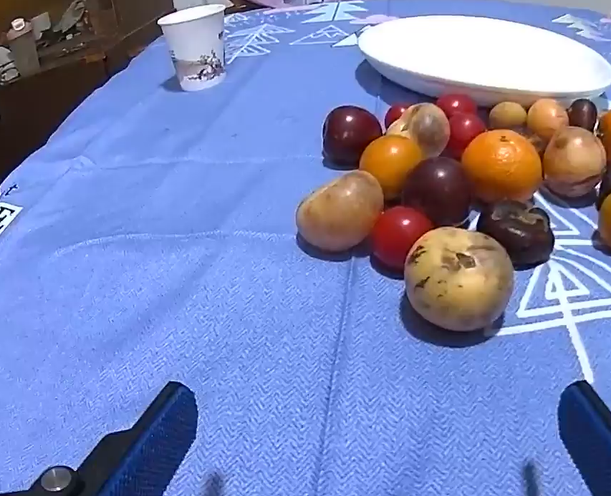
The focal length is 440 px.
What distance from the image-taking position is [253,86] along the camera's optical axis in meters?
0.429

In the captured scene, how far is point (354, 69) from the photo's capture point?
43.6 cm

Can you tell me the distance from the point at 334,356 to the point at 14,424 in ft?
0.521

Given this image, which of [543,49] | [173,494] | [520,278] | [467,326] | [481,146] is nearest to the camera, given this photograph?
[173,494]

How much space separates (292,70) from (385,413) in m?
0.398

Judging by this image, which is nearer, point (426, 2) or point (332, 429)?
point (332, 429)

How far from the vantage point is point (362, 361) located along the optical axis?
173 mm

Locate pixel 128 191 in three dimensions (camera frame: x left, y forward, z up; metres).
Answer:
(0.129, 0.300, 0.041)

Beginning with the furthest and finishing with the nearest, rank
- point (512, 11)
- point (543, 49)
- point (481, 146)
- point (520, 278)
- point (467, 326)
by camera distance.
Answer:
point (512, 11) > point (543, 49) > point (481, 146) > point (520, 278) > point (467, 326)

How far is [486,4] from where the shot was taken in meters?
0.663

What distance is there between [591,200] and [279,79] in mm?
322

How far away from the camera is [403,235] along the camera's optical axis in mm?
201

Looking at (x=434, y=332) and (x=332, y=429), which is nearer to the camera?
(x=332, y=429)

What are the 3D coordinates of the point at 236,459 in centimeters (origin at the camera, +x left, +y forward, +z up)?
(2.8, 14.8, -7.7)

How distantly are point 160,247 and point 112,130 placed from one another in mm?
206

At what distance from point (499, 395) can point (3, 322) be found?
0.264 metres

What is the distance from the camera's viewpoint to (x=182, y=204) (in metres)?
0.277

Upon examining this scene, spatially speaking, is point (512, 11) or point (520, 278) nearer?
point (520, 278)

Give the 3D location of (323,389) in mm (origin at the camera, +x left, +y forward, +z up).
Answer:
(-6, 166, -55)

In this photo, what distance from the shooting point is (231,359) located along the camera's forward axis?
18.3cm

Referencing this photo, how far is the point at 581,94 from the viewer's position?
0.937 feet

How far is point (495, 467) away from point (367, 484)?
45 millimetres

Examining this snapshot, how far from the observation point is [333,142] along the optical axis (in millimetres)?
277
